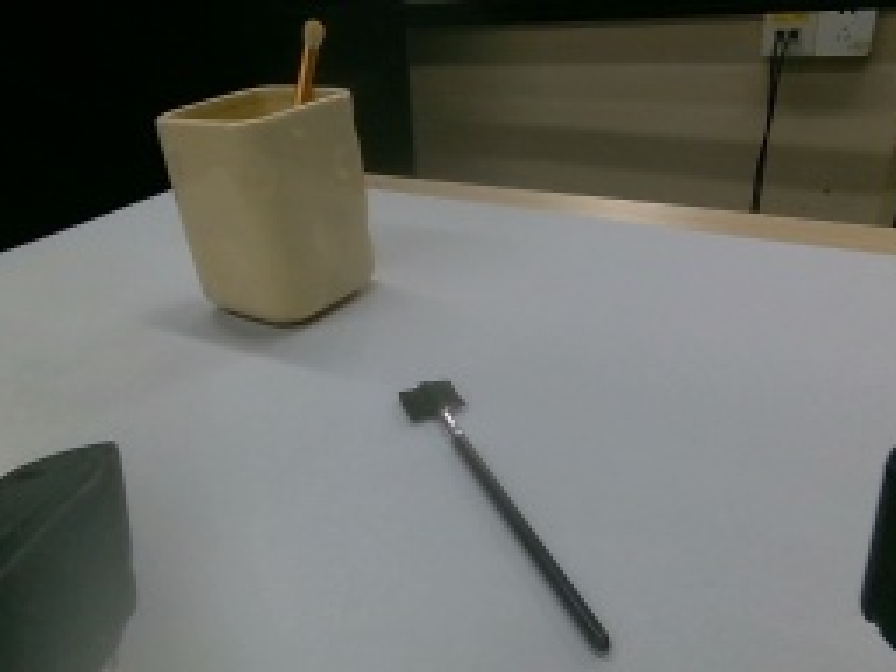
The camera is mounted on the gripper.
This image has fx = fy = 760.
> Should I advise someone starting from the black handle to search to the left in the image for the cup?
yes
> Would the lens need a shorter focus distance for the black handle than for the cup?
yes
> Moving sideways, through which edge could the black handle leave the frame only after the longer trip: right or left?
left
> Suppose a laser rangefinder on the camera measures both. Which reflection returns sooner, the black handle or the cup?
the black handle
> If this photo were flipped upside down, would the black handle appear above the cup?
yes
